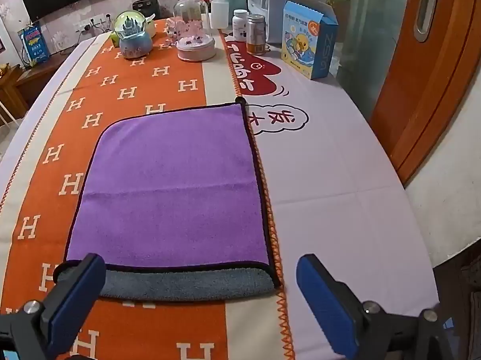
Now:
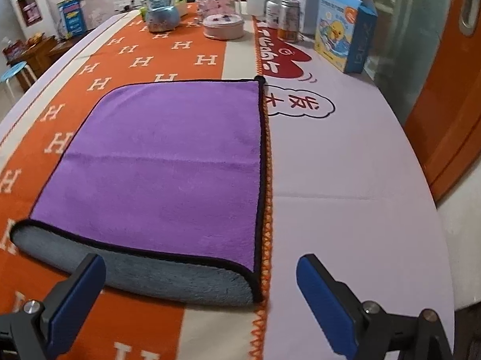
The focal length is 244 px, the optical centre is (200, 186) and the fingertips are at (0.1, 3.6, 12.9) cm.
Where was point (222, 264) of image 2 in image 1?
[246, 264]
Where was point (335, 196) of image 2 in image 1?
[320, 196]
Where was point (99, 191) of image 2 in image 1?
[129, 225]
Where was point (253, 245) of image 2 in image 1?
[265, 246]
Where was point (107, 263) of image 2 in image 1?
[155, 282]
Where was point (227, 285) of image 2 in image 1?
[254, 279]
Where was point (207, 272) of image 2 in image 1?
[238, 273]
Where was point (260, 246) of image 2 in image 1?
[269, 246]
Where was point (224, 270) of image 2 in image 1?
[249, 269]
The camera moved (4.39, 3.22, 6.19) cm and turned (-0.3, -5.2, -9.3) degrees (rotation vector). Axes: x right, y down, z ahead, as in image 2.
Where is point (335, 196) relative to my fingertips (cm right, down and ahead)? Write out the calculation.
Match in image 1: (320, 196)
Lens distortion: too large to triangulate
Depth ≈ 25.3 cm
Right of the camera ≈ 15.7 cm
Down from the camera ≈ 1.2 cm
Offset = (right, down, depth) - fingertips = (15.7, 1.2, 25.3) - (0.1, 3.6, 12.9) = (15.6, -2.4, 12.4) cm
Would closing now pinch that exact spot? no
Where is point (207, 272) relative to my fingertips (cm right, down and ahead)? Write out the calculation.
Match in image 1: (238, 273)
Lens distortion: small
Corrected for the turn = (238, 273) rotated by (0.3, 5.2, 9.3) degrees = (246, 280)
Disparity in x = 246 - 207 = 39 px
Pixels from centre = 246 - 200 = 46 px
Depth = (focal length · move right - pixels from centre · move ahead) / disparity = (244 · 4.39 - 46 · 6.19) / 39 = (1071.16 - 284.74) / 39 = 786.42 / 39 = 20.2 cm
Right of the camera ≈ 0.6 cm
Down from the camera ≈ 7.5 cm
Offset = (right, down, depth) - fingertips = (0.6, 7.5, 20.2) - (0.1, 3.6, 12.9) = (0.5, 3.9, 7.3) cm
Would closing now pinch that exact spot? no
